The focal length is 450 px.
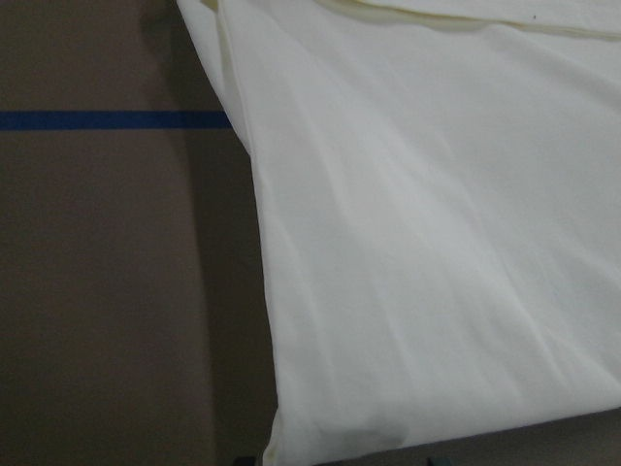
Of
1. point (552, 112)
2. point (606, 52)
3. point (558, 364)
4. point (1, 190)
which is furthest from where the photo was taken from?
point (606, 52)

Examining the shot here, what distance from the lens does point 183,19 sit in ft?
0.795

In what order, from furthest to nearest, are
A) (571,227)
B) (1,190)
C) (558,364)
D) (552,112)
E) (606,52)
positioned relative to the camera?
(606,52) > (552,112) > (571,227) > (558,364) > (1,190)

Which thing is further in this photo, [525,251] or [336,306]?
[525,251]

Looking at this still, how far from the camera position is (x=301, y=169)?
0.715ft

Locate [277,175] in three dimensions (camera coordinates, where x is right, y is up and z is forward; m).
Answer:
(-0.016, 0.029, 0.215)

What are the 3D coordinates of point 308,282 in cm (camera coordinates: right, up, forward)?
(-0.1, -2.0, 19.8)

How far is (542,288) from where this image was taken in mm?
229

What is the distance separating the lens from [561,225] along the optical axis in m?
0.247

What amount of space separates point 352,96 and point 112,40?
0.415 ft

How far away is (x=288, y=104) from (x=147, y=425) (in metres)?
0.160

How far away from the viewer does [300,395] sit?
18.0 cm

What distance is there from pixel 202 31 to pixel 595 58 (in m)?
0.262

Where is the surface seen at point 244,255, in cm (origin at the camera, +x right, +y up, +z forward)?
(-3.0, -0.9, 20.4)

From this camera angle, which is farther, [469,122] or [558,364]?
[469,122]

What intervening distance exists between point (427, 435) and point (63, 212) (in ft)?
0.589

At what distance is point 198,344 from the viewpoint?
0.186m

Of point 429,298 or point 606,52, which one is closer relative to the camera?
point 429,298

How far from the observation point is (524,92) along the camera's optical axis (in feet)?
0.911

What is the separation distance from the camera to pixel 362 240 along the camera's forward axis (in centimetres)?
21.1

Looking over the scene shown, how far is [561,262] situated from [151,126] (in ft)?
0.721

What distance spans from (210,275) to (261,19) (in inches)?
5.72

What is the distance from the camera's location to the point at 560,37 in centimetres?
30.7
